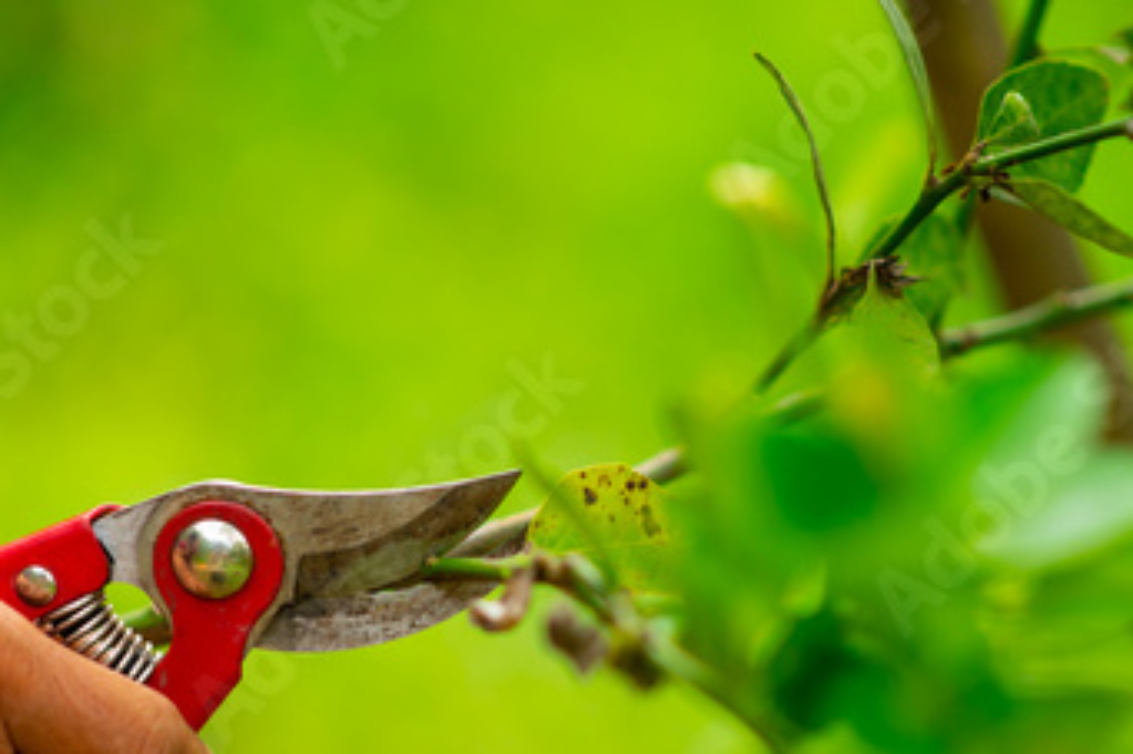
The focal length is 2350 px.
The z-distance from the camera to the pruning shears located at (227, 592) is 53 cm.
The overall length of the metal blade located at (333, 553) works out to 9 cm.
